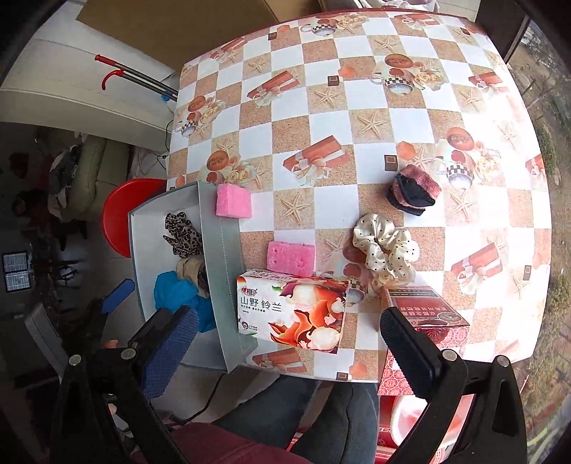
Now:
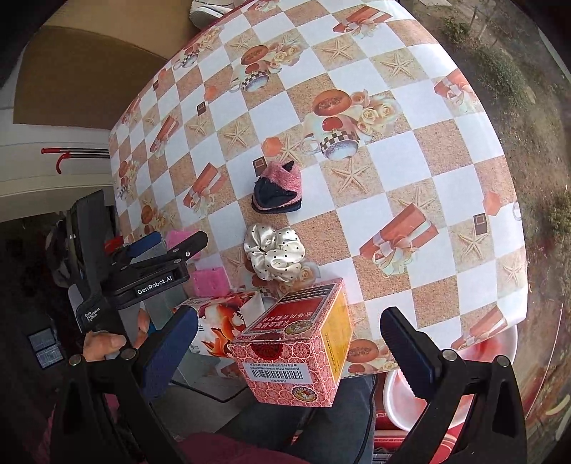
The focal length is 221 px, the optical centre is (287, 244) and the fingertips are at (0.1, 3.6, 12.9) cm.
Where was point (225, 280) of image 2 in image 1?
[313, 260]
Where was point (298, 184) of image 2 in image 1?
[438, 195]
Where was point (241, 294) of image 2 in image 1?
[332, 280]
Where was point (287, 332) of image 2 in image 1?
[446, 320]
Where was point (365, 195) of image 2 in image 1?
[467, 224]
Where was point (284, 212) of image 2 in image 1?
[407, 213]
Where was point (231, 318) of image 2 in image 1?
[331, 303]
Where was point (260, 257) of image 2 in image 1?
[378, 248]
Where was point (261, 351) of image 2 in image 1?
[428, 335]
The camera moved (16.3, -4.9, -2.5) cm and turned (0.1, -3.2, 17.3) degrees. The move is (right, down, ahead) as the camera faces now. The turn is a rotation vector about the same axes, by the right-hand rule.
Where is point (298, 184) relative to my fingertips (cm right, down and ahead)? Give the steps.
Same point in image 1: (438, 195)
Lens distortion: too large to triangulate
Depth by eye ~ 24.0 cm
Right of the camera ~ 1.2 cm
Down from the camera ~ -6.7 cm
From the fingertips = (right, down, depth) - fingertips = (1.2, -6.7, 24.0) - (0.1, 3.6, 12.9) = (1.1, -10.3, 11.1) cm
Between the fingers? no
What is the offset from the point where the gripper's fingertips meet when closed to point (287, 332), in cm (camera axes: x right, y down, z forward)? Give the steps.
Same point in image 1: (446, 320)
Lens distortion: too large to triangulate
Depth by eye ~ 16.5 cm
Right of the camera ~ 0.0 cm
Down from the camera ~ 7.0 cm
From the fingertips = (right, down, depth) - fingertips = (0.0, 7.0, 16.5) - (0.1, 3.6, 12.9) = (-0.1, 3.4, 3.6) cm
Between the fingers? no
